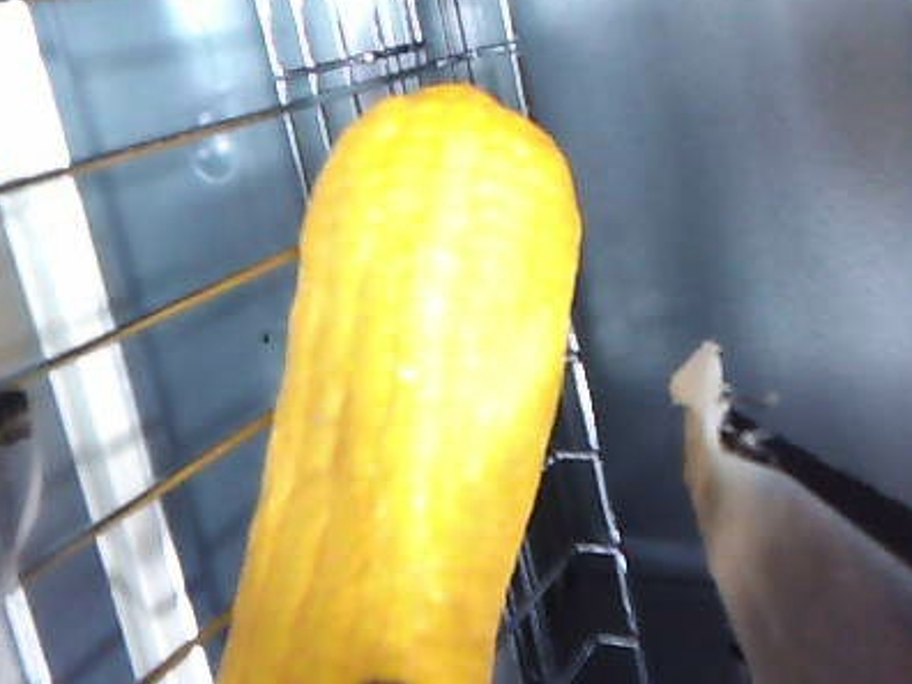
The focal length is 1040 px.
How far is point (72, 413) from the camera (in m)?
0.20
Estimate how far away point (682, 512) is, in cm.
32.8
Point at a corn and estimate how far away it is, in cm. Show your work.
Location: (422, 411)
Edge pixels: (271, 417), (545, 468)
Apparent size = √((545 − 271)² + (468 − 417)²) = 279 px
True size ≈ 4.2 cm
Depth = focal length × true size ÷ apparent size = 1040 × 4.2 ÷ 279 = 15.7 cm
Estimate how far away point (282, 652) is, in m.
0.14
